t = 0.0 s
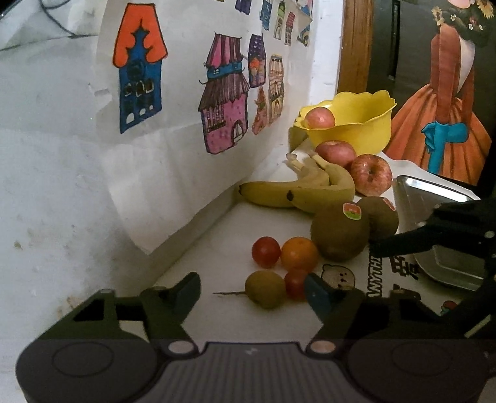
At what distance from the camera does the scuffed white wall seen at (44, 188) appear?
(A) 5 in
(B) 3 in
B

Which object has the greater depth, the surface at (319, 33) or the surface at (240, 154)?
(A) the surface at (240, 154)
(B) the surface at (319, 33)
B

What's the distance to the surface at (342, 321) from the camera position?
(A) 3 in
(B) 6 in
A

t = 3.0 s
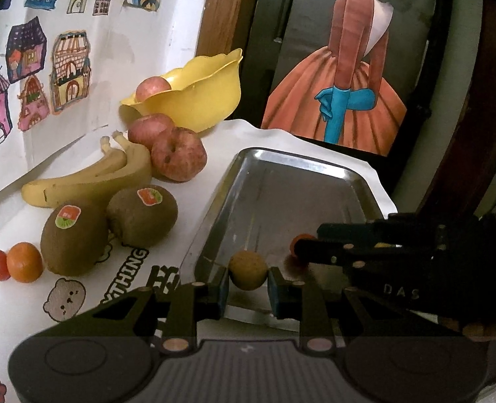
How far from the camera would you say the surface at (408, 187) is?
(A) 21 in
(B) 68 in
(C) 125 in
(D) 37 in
D

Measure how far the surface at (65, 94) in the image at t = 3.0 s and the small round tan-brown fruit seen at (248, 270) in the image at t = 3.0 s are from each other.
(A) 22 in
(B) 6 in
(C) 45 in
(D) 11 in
D

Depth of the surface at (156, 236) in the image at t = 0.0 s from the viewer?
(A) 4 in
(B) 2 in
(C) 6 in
C

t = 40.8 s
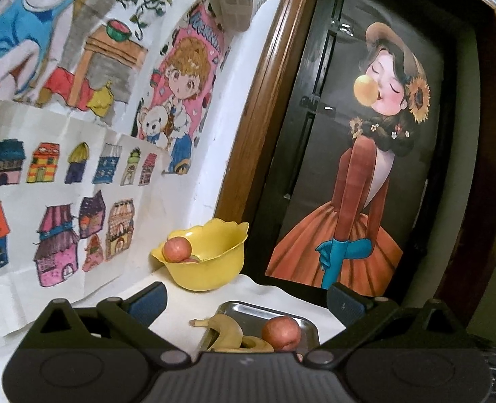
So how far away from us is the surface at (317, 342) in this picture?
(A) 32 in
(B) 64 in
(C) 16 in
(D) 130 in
C

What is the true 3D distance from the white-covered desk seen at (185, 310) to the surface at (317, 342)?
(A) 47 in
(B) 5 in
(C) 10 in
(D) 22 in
C

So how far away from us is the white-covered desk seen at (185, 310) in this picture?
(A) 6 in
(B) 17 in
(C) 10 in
B

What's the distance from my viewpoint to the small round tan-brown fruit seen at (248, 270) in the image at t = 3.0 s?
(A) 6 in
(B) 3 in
A

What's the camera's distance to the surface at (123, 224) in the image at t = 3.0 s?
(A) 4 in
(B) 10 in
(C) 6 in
C

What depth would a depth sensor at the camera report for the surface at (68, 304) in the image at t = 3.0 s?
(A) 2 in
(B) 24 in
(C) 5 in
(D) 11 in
C

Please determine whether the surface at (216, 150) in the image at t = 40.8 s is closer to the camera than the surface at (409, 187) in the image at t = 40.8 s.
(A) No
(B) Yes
B

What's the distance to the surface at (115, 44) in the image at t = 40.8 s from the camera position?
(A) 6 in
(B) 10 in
B

